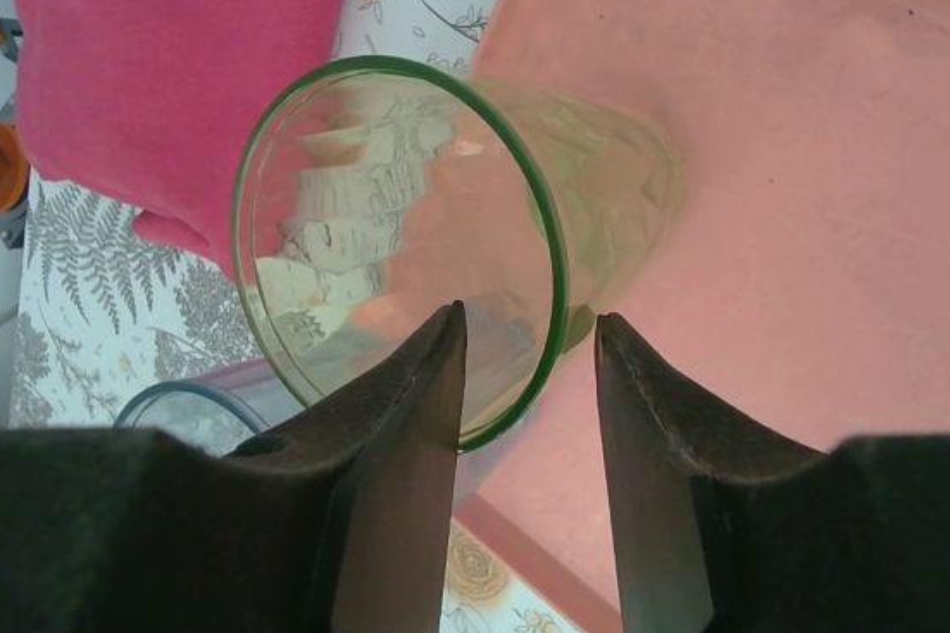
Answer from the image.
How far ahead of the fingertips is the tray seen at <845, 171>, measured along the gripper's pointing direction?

82 mm

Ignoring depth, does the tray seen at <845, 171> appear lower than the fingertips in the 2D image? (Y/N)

N

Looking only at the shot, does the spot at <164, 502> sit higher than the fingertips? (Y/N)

N

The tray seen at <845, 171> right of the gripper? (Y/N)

Y

